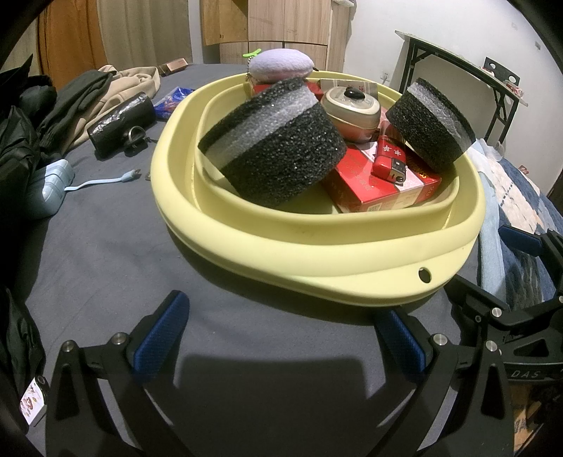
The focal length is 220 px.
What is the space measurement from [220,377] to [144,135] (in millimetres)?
231

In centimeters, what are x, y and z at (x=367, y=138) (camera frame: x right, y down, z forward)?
(5.9, -6.9, 13.4)

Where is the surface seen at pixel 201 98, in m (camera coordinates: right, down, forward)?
(-0.081, -0.138, 0.174)

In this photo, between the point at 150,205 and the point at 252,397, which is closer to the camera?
the point at 252,397

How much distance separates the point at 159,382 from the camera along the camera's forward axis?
7.6 cm

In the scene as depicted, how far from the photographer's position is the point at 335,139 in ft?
0.31

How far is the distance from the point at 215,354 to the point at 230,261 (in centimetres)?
5.0

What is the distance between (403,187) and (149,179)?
19.0cm

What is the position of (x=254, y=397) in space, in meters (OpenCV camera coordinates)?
(-0.013, 0.073, 0.079)

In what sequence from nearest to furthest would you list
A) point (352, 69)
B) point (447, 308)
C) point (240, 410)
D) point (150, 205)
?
point (240, 410)
point (447, 308)
point (150, 205)
point (352, 69)

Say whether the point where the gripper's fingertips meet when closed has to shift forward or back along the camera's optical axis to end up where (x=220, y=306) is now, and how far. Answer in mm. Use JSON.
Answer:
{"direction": "back", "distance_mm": 28}

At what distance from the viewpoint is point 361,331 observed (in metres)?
0.10

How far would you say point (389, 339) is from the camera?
86mm

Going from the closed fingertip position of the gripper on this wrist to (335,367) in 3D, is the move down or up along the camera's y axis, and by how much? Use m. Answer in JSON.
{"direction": "down", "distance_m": 0.028}

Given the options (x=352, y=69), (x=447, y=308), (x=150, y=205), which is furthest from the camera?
(x=352, y=69)

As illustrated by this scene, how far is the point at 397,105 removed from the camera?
0.12m

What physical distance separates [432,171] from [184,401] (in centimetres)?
21.1

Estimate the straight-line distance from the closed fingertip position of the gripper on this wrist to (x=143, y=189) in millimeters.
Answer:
135

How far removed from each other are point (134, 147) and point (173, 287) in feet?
0.55

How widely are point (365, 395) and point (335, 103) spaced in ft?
0.56

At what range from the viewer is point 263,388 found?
0.268 feet

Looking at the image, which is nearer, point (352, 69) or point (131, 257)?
point (131, 257)

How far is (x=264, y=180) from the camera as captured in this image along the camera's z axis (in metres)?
0.09

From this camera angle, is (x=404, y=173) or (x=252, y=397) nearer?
(x=252, y=397)

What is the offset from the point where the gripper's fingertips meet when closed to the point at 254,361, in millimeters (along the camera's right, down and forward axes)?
(-13, 24, -41)

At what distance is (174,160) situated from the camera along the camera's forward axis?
120 mm

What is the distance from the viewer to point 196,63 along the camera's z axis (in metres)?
1.27
